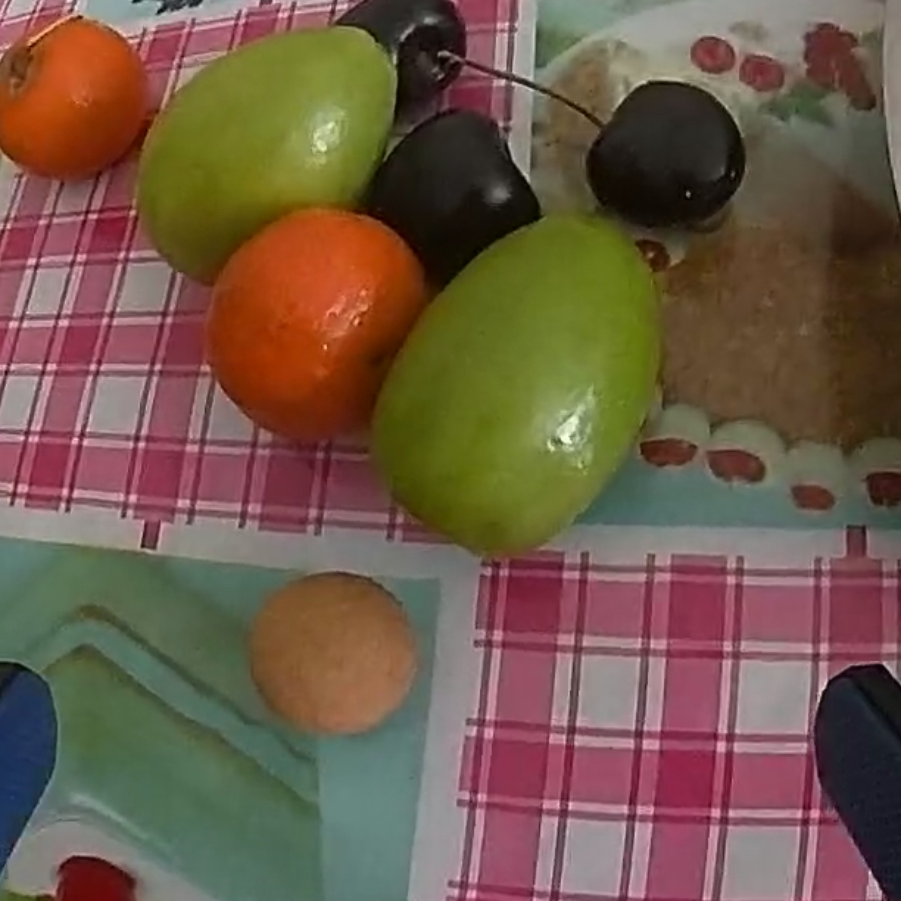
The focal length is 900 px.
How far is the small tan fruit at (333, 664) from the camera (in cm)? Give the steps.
Physical span ≈ 2.5 cm
Edge pixels: (333, 571), (333, 736)
Span in the image = 736 - 571 = 165 px
Distance = focal length × physical span / span in the image = 900 × 2.5 / 165 = 13.6 cm
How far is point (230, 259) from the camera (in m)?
0.137
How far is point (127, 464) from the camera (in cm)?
16.5
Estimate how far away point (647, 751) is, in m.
0.128
